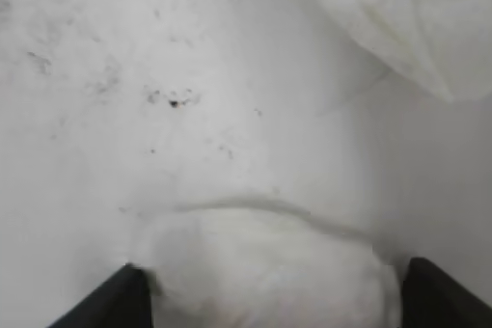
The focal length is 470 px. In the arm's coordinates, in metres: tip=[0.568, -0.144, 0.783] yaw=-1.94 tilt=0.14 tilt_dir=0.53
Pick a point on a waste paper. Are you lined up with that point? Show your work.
Waste paper: pixel (275, 300)
Where the gripper would land: (277, 300)
Gap right in the picture ≈ 0.000 m
Gap up in the picture ≈ 0.005 m
Picture right, in the arm's axes = (cos(yaw), sin(yaw)) = (cos(-1.94), sin(-1.94)) = (-0.361, -0.933)
Picture up, in the arm's axes = (-sin(yaw), cos(yaw)) = (0.933, -0.361)
Move = gap right × picture right + gap up × picture up = 0.000 × (-0.361, -0.933) + 0.005 × (0.933, -0.361) = (0.005, -0.002) m
New position = tip + move = (0.568, -0.144) + (0.005, -0.002) = (0.573, -0.146) m
Length of the move = √(0.005² + (-0.002)²) = 0.005 m
Lined up (within 0.02 m)? 0.005 < 0.02, so yes
